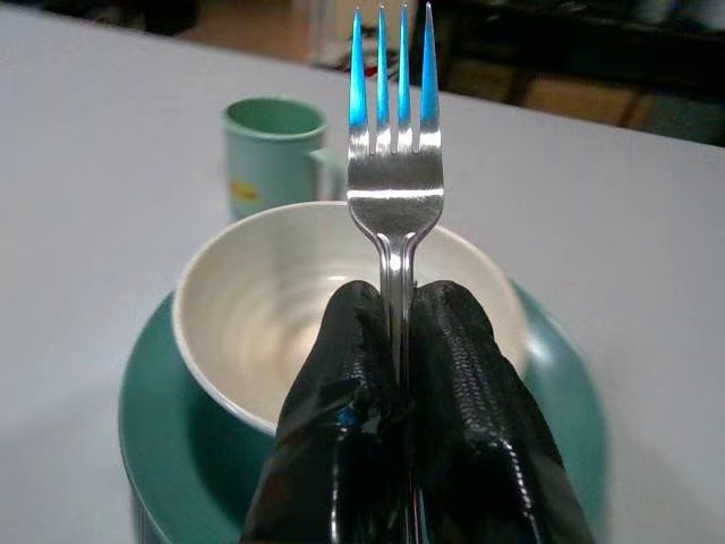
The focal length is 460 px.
depth at pixel (504, 390) ... 0.063 metres
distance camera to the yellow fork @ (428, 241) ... Not found
pixel (44, 520) depth (from camera) ... 0.190 metres
the fork @ (393, 170) distance from lens ... 0.120 metres
